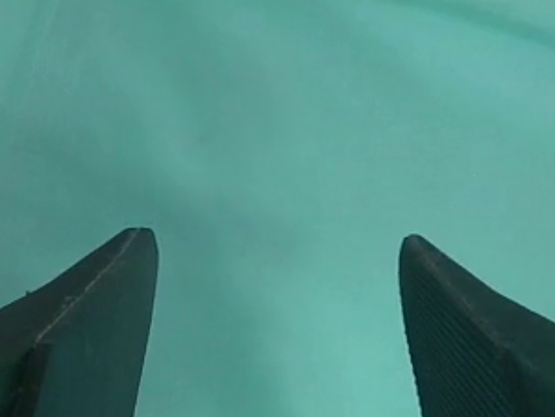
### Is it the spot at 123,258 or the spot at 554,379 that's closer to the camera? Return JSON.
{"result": "spot at 554,379"}

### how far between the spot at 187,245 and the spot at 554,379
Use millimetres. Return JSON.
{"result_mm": 149}

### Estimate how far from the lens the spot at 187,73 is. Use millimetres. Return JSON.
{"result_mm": 211}

